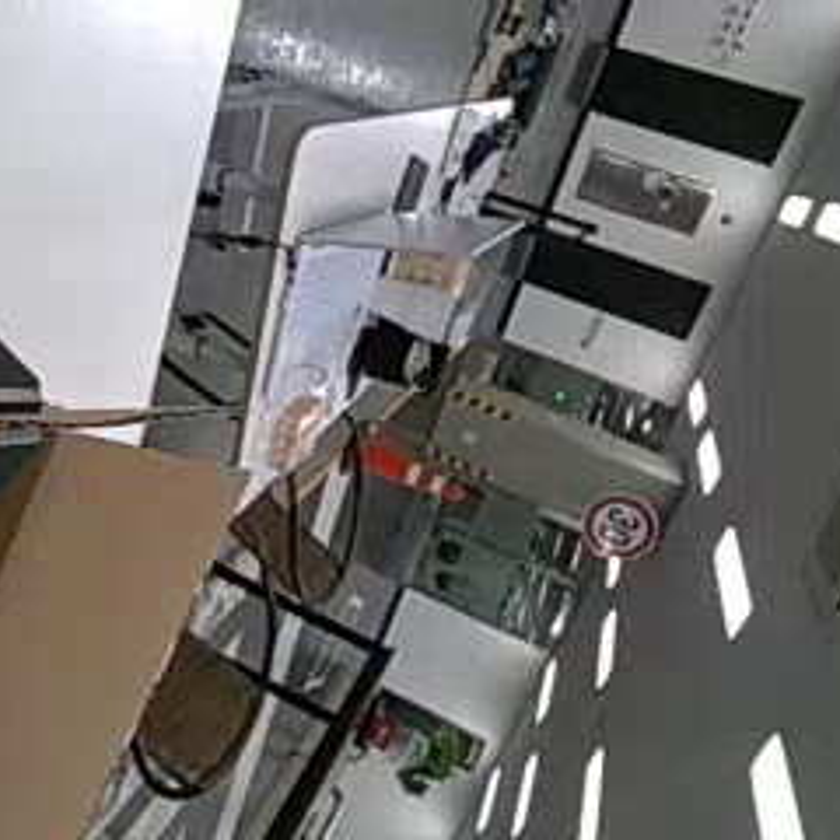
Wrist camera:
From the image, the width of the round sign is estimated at forty-four centimetres.
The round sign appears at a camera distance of four hundred eighty-two centimetres.
